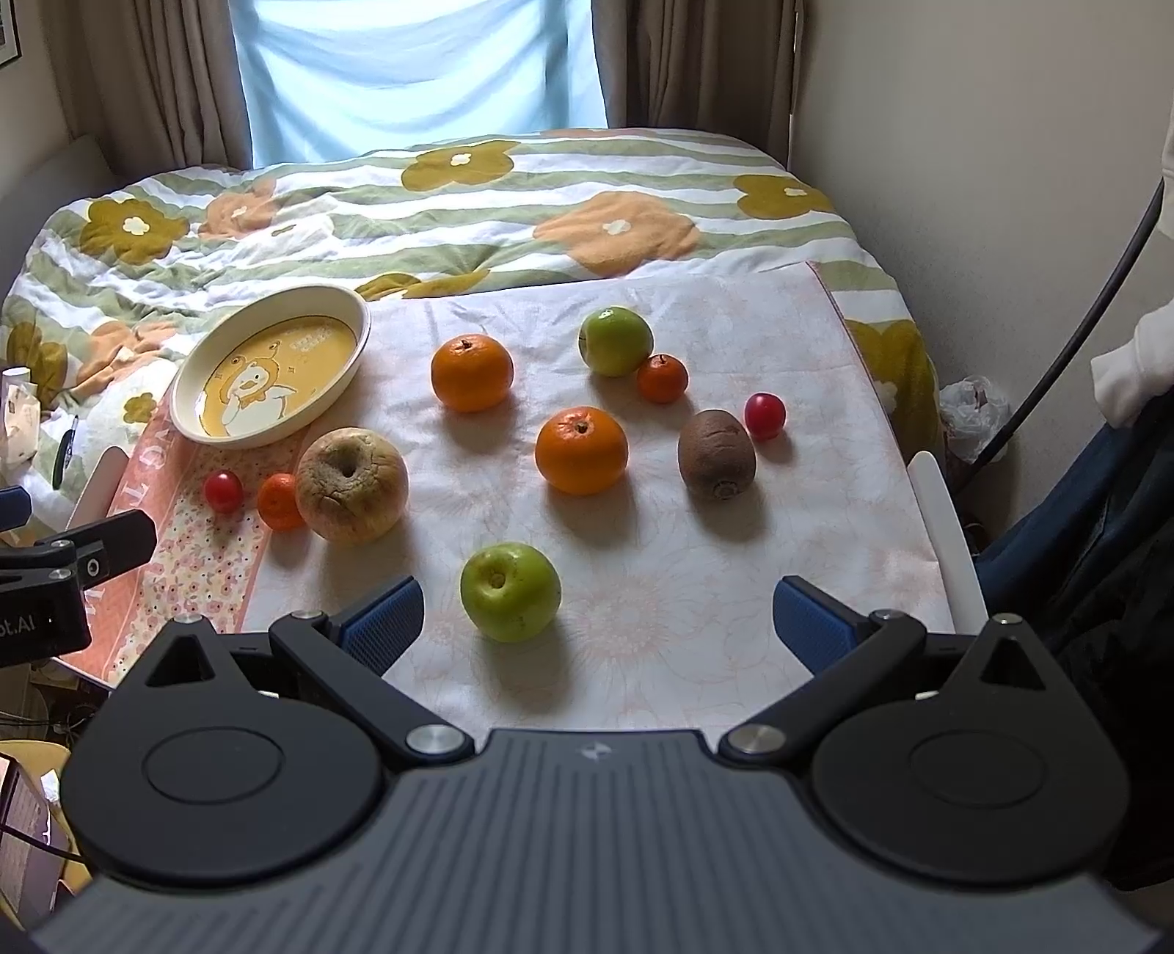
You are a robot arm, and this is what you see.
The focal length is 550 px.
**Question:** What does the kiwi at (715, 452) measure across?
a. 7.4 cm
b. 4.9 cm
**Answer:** b. 4.9 cm

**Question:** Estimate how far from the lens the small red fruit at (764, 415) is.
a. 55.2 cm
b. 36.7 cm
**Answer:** b. 36.7 cm

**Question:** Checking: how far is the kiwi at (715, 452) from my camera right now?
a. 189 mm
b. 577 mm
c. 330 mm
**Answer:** c. 330 mm

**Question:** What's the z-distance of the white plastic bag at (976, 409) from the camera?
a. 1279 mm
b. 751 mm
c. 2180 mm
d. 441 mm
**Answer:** b. 751 mm

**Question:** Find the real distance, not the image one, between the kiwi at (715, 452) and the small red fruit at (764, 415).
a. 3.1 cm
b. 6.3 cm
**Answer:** b. 6.3 cm

